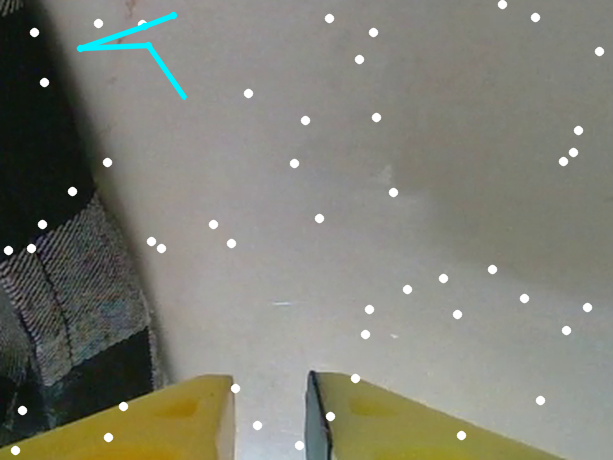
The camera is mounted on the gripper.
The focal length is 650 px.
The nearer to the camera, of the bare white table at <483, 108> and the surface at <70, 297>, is the bare white table at <483, 108>.
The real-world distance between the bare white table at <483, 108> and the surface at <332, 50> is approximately 2.1 cm.
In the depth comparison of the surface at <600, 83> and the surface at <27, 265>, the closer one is the surface at <600, 83>.
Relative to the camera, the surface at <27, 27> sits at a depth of 11.1 cm.
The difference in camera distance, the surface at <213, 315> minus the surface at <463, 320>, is 3.7 cm.
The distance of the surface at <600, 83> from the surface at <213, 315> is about 9.4 cm.
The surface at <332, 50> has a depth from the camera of 8.7 cm.
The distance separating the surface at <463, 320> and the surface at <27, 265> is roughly 8.1 cm.
